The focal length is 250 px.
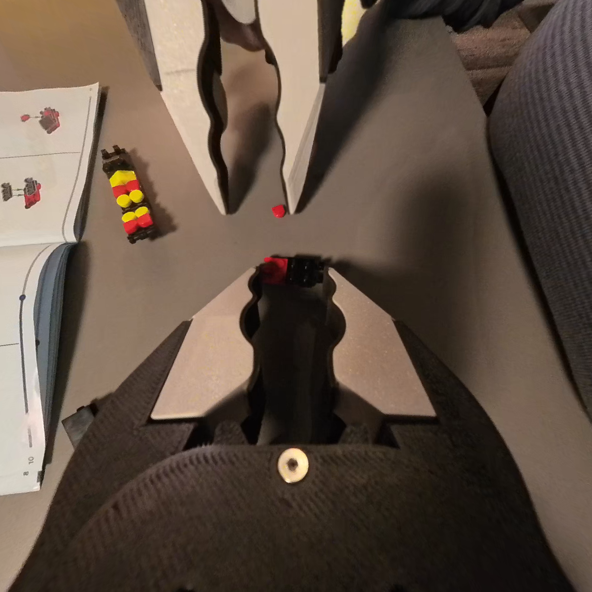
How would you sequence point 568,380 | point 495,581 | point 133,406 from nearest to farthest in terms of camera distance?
point 495,581
point 133,406
point 568,380

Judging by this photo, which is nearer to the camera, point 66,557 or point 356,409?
point 66,557

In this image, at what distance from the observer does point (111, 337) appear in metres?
0.142

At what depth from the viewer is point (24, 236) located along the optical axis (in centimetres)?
15.5

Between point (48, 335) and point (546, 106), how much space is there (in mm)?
296

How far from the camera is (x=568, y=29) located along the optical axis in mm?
128

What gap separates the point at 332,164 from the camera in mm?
179

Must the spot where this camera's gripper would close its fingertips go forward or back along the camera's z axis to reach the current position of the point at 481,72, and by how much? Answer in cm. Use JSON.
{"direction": "forward", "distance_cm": 103.1}

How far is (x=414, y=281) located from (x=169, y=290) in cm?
15.1

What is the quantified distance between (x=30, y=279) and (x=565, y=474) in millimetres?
295

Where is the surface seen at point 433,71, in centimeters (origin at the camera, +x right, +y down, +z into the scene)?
(11.4, -18.5, 20.6)

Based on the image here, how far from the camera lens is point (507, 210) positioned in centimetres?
17.0

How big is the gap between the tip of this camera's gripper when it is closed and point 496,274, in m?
0.127

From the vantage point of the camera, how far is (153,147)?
181 millimetres

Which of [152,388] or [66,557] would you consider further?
[152,388]

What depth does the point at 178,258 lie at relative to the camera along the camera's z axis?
0.157 meters

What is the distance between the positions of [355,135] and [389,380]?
18.6cm

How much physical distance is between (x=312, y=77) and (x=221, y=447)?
150 mm

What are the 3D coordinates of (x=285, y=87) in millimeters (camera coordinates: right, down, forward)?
(-5, -99, 118)

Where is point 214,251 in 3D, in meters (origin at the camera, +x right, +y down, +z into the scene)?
(-0.052, -0.029, 0.159)

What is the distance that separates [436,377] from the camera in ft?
0.240

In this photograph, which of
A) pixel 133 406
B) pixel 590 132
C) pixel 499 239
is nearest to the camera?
pixel 133 406

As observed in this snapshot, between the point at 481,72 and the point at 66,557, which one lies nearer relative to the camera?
the point at 66,557

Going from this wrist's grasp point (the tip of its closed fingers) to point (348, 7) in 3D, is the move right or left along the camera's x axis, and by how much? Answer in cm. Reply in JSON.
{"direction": "right", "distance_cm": 4.6}

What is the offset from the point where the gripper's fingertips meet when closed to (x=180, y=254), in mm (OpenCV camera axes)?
(-74, -11, 6)

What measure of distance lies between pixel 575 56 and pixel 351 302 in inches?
6.59

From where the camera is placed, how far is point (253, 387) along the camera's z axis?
7.1cm
